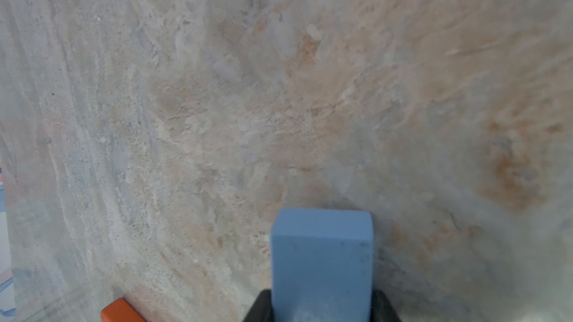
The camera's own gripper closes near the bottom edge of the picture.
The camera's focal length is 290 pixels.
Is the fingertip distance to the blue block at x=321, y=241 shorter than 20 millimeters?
No.
